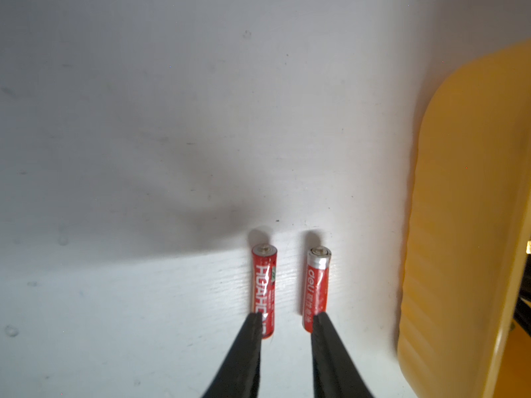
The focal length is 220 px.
Q: Estimate the straight-line distance from the gripper tips to the red battery at column 264, row 252. [m] Digits only.
A: 0.032
